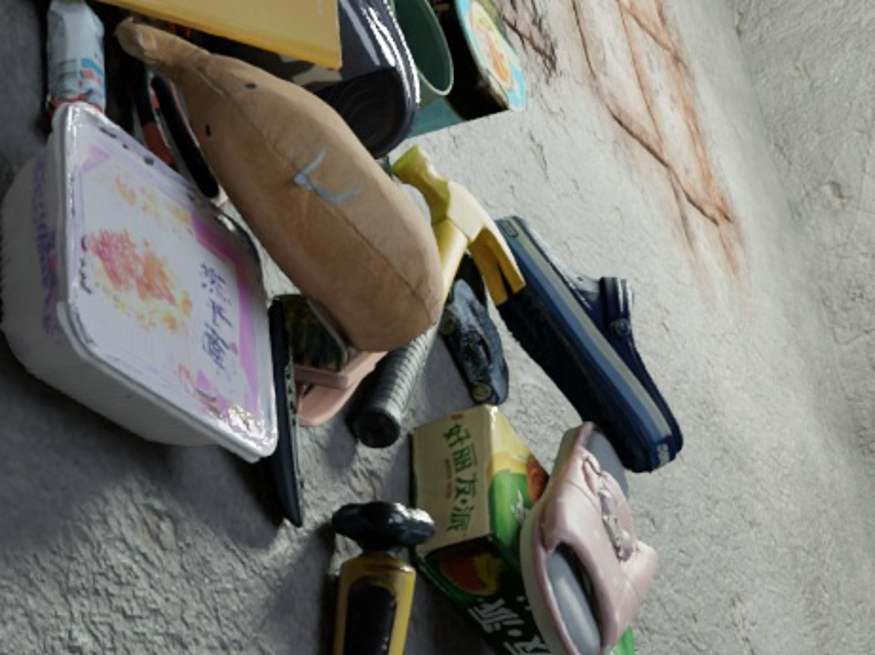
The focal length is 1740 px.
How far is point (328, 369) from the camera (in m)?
1.016
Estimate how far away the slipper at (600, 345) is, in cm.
134.1
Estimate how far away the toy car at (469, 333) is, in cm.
131.6
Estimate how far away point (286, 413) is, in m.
0.941
